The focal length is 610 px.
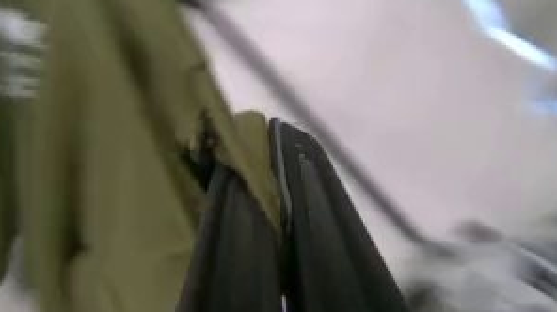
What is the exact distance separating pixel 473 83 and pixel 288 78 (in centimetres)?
41.6

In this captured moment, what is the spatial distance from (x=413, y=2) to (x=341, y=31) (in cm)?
20.9

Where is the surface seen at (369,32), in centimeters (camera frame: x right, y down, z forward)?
(18.9, -26.4, 133.2)

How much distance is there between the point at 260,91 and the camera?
1184 millimetres

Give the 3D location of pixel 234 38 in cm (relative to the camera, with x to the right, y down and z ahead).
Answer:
(-9.3, -23.6, 121.9)

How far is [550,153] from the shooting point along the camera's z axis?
133.0 cm

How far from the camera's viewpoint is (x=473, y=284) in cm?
65.2

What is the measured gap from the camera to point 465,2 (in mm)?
1453

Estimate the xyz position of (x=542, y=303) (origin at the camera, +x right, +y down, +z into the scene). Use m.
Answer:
(0.245, 0.138, 0.596)

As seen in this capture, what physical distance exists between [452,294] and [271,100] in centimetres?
59.0

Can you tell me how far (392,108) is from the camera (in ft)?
4.14

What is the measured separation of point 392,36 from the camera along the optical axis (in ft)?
4.42

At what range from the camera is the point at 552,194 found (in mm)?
1284

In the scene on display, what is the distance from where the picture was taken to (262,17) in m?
1.27

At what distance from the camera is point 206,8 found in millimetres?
1229
